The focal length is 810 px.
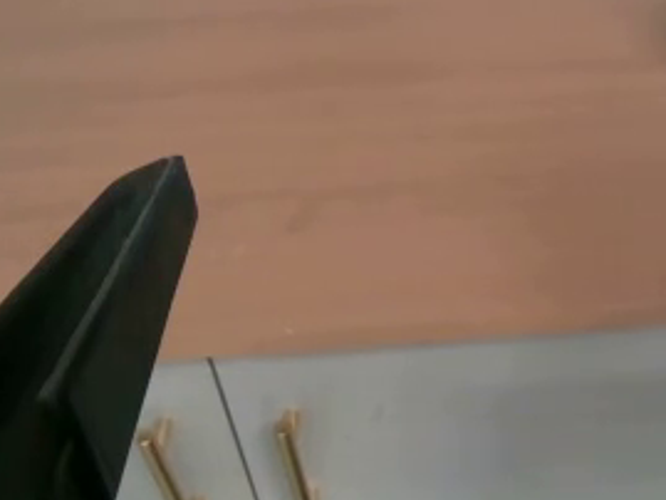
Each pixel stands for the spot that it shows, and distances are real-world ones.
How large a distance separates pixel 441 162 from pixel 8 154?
29.3 centimetres

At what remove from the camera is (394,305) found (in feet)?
1.41

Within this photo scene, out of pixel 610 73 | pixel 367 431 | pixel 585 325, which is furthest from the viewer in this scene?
pixel 610 73

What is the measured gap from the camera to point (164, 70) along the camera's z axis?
0.64m

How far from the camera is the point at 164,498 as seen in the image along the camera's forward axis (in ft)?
1.76

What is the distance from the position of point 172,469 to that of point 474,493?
0.20 meters

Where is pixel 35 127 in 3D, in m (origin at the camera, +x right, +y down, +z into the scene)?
(-0.209, -0.087, 0.591)

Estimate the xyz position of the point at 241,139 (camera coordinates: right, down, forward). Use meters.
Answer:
(-0.062, -0.075, 0.556)

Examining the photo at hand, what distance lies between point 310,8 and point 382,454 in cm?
39.1

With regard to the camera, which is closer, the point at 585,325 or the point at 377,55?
the point at 585,325

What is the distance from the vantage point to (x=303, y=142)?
54.7 centimetres

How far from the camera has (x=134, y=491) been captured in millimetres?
531

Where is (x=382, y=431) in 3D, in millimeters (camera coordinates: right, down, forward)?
(30, 110, 489)

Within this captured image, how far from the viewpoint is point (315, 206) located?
0.50 meters

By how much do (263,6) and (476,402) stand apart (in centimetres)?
41.3

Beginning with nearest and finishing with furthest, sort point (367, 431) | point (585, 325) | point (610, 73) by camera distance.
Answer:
1. point (585, 325)
2. point (367, 431)
3. point (610, 73)

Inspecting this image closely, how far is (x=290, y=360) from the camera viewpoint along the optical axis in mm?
424

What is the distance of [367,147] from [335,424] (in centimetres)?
18.1

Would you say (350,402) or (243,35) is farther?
(243,35)

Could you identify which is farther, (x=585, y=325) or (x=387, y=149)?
(x=387, y=149)

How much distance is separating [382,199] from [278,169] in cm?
7.7

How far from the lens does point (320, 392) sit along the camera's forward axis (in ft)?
1.48

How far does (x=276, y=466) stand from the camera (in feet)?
1.69
